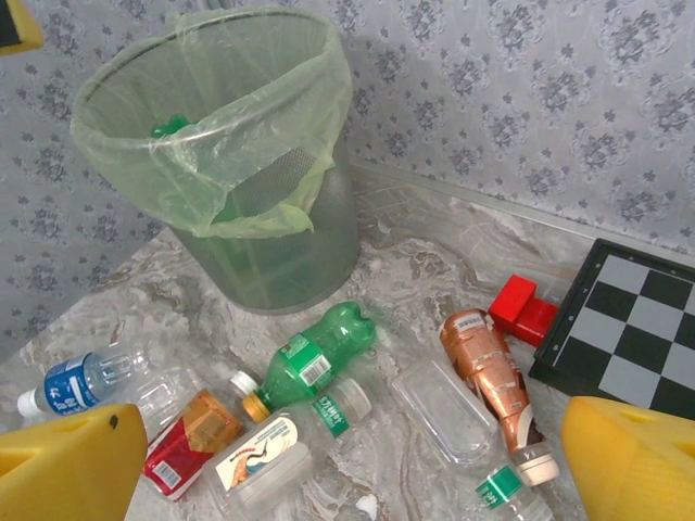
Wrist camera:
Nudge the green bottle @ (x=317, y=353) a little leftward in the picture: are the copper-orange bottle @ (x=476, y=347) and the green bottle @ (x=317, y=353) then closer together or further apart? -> further apart
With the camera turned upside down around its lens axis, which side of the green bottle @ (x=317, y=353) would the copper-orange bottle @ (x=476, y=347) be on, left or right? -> left
